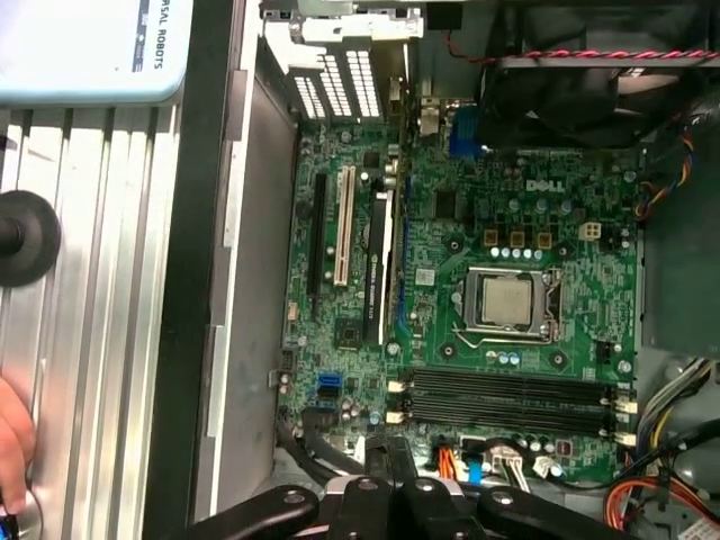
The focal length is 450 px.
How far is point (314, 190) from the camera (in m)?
0.334
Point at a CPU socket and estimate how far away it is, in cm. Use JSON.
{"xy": [513, 304], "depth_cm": 30.8}
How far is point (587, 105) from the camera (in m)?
0.216
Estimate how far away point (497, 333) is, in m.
0.309
